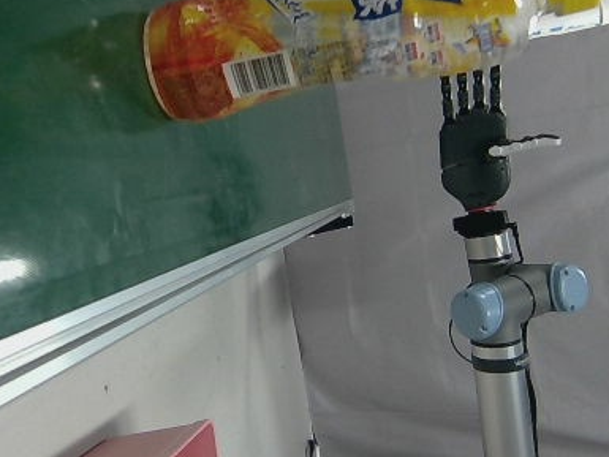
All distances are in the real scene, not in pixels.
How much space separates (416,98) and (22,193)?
1.401m

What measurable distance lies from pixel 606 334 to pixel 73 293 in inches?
58.48

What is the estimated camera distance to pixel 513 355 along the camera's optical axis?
1.106 metres

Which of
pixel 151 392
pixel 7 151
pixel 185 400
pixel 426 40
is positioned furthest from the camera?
pixel 185 400

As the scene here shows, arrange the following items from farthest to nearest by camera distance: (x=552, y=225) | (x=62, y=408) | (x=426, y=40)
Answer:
(x=552, y=225)
(x=62, y=408)
(x=426, y=40)

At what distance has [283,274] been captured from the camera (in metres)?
1.607

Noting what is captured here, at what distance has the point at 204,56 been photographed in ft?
1.142

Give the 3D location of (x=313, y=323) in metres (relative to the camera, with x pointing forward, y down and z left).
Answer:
(1.645, 0.210, -0.019)

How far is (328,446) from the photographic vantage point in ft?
5.483

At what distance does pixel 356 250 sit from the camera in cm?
160.8

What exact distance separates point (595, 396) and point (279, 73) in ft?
4.623

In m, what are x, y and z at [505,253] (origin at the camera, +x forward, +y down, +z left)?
(1.208, 0.040, -0.321)

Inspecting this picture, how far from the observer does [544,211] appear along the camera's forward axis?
1.551 metres

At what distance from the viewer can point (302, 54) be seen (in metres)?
0.358

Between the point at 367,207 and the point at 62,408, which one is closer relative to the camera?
the point at 62,408

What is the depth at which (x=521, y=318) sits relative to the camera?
1.120 meters

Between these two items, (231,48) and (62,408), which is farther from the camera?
(62,408)

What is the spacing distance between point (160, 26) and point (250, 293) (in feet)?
3.210

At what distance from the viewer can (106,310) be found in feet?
0.906

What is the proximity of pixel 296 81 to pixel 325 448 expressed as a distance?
1418 mm

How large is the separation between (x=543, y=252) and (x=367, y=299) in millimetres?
375

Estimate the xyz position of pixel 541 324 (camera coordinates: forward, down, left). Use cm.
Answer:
(157.6, 19.9, -49.0)

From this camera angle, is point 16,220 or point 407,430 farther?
point 407,430
